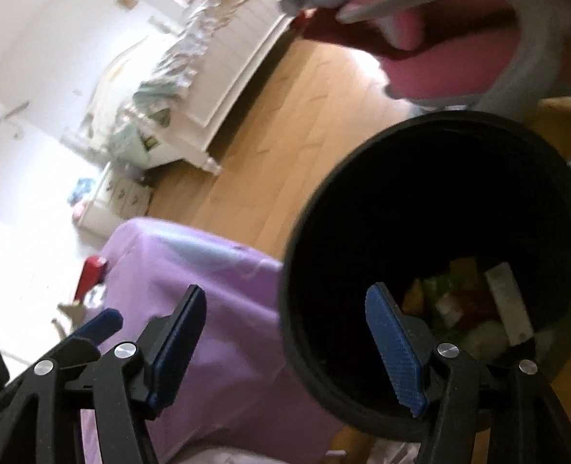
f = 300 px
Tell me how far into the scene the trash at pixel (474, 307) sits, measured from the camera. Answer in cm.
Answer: ~36 cm
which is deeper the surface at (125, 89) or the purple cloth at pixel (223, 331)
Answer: the surface at (125, 89)
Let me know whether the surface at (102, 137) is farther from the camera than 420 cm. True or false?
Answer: false
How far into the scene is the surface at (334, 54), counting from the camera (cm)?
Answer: ~147 cm
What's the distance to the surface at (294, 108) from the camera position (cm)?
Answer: ~149 cm
